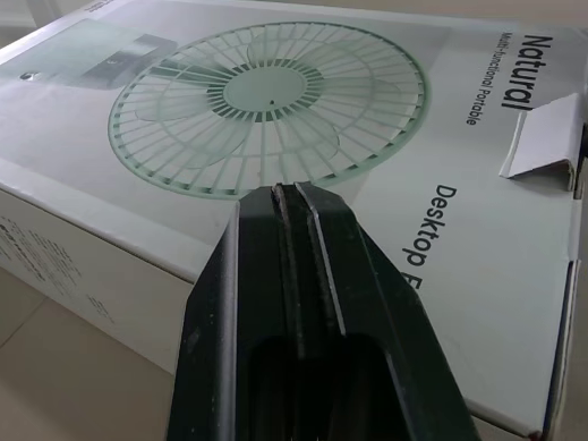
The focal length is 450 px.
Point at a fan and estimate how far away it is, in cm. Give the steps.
Location: (258, 104)
Edges: (110, 130), (425, 87)
Apparent size = sqrt((425 - 110)**2 + (130 - 87)**2) = 318 px
Real size ~ 10.3 cm
Distance = focal length * real size / apparent size = 450 * 10.3 / 318 = 14.6 cm
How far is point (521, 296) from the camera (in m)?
0.085
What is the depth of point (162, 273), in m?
0.105
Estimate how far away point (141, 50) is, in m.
0.190
